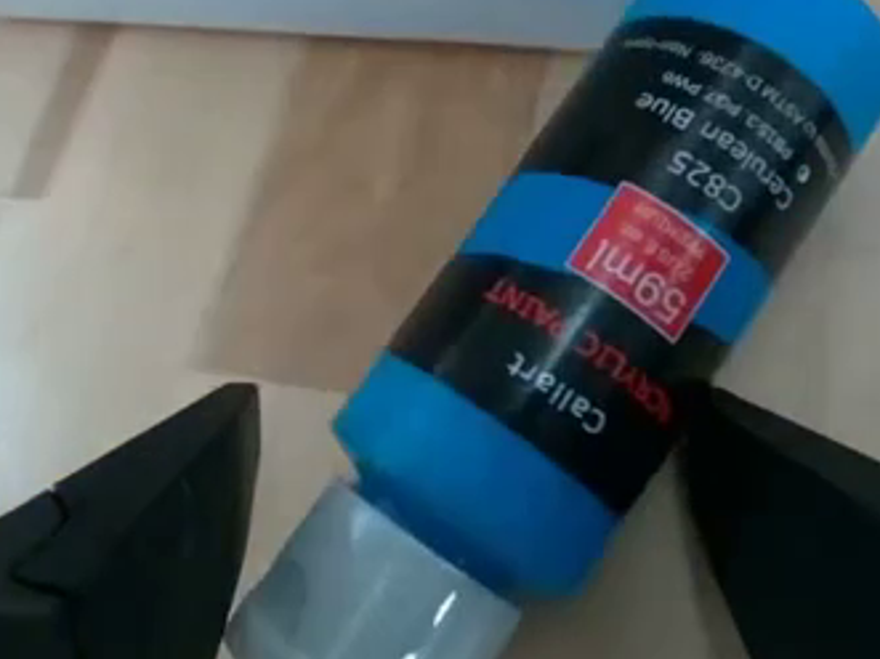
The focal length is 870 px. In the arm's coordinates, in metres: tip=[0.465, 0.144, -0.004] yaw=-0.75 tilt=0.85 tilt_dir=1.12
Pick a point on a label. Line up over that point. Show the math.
Label: pixel (652, 453)
Where the gripper would land: (477, 419)
Error right in the image: about 0.021 m
Error up in the image: about -0.008 m
Image right, in the arm's axes = (cos(yaw), sin(yaw)) = (cos(-0.75), sin(-0.75)) = (0.732, -0.682)
Image up, in the arm's axes = (-sin(yaw), cos(yaw)) = (0.682, 0.732)
Move = error right * image right + error up * image up = 0.021 * (0.732, -0.682) + (-0.008) * (0.682, 0.732) = (0.010, -0.020) m
Target = tip + move = (0.465, 0.144) + (0.010, -0.020) = (0.475, 0.124) m
Distance to move = sqrt(0.010^2 + (-0.020)^2) = 0.022 m
Lined up before the move (within 0.02 m)? 0.022 >= 0.02, so no
